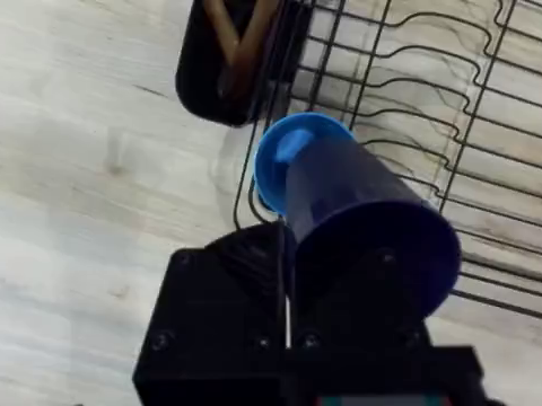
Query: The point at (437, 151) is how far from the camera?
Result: 40.7 cm
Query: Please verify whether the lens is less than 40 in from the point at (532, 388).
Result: yes
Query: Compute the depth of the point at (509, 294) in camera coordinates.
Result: 43.8 cm
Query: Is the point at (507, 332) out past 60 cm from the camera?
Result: no
